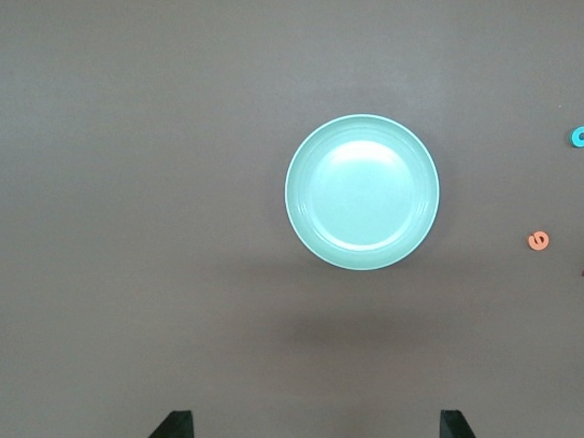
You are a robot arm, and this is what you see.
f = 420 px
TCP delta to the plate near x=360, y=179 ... Right: 3 cm, then up: 14 cm, then forward: 40 cm
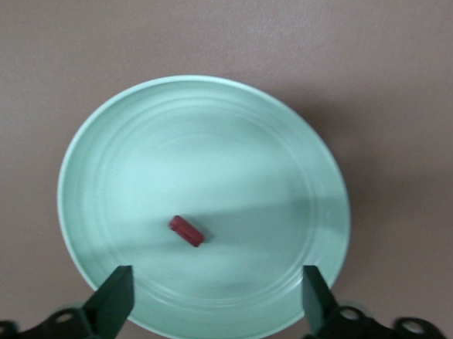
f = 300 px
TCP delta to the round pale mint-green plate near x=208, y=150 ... Left: 1 cm, then up: 6 cm, then forward: 5 cm
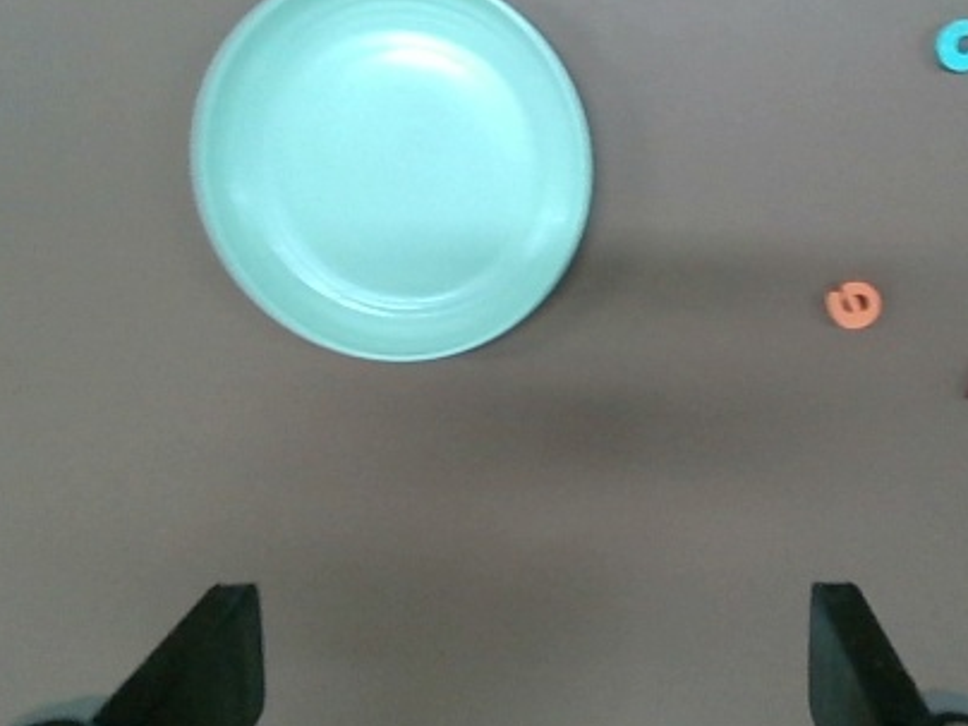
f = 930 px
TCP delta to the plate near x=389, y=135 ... Left: 10 cm, then up: 9 cm, then forward: 32 cm
